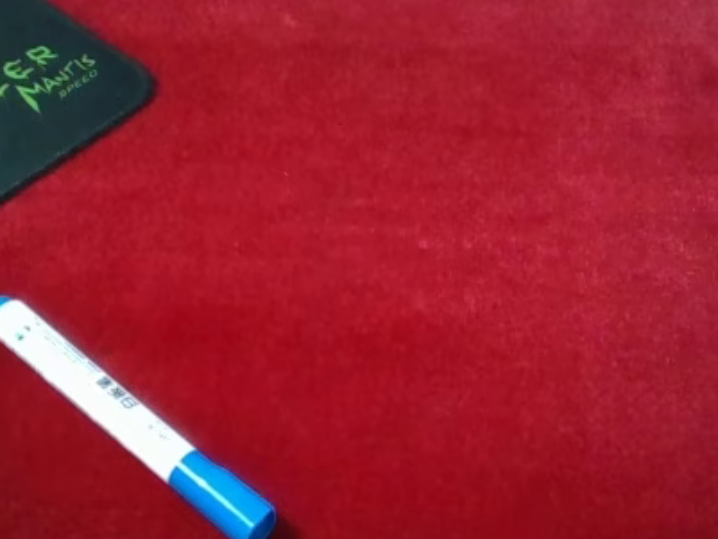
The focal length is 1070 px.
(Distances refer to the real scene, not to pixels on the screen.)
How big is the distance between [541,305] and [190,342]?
0.462ft

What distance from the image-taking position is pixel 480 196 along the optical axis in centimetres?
47.2

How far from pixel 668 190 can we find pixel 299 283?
167mm

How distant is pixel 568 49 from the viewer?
533mm

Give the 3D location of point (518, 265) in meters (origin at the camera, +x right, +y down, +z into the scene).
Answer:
(0.066, -0.002, 0.448)

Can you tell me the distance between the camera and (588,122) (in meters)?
0.50

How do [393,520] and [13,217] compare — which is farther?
[13,217]

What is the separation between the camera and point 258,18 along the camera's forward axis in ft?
1.79

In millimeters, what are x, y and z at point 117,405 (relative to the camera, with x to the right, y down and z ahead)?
(-88, 50, 391)

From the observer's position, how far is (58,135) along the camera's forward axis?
1.586 feet

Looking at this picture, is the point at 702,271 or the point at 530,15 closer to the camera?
the point at 702,271

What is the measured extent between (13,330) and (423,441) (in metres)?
0.16

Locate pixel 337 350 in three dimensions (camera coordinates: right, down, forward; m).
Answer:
(-0.008, 0.031, 0.420)

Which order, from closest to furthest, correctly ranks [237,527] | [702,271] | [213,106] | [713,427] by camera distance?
[237,527], [713,427], [702,271], [213,106]

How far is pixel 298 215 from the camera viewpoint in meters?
0.46

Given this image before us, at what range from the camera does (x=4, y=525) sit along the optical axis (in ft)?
1.23

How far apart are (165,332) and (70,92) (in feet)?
0.47

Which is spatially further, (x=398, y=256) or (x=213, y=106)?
(x=213, y=106)

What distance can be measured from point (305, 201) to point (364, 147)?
0.137 feet

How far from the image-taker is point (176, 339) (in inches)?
16.63

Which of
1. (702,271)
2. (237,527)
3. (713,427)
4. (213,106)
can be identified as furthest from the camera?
(213,106)

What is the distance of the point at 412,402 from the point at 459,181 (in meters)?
0.12

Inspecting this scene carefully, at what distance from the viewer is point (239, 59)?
1.723 ft
